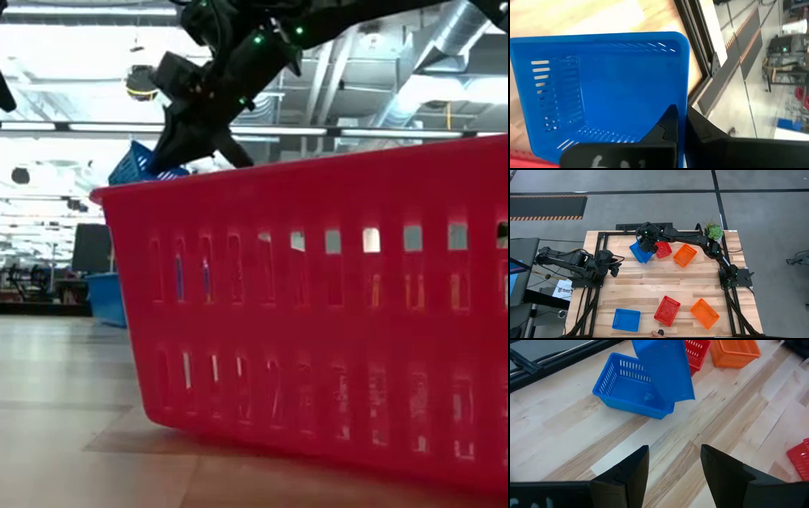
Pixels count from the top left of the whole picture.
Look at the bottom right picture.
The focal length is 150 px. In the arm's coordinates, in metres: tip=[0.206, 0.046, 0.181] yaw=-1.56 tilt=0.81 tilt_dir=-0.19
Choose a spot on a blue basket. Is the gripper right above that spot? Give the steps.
Blue basket: pixel (666, 368)
Spot straight below the gripper: (645, 480)
Gap right in the image ≈ 0.008 m
Gap up in the image ≈ 0.138 m
Image right, in the arm's axes = (cos(yaw), sin(yaw)) = (cos(-1.56), sin(-1.56)) = (0.011, -1.000)
Image up, in the arm's axes = (-sin(yaw), cos(yaw)) = (1.000, 0.011)
Move = gap right * image right + gap up * image up = 0.008 * (0.011, -1.000) + 0.138 * (1.000, 0.011) = (0.138, -0.006) m
New position = tip + move = (0.206, 0.046) + (0.138, -0.006) = (0.344, 0.040) m
Distance to move = sqrt(0.138^2 + (-0.006)^2) = 0.138 m
Lined up (within 0.02 m)? 0.138 >= 0.02, so no
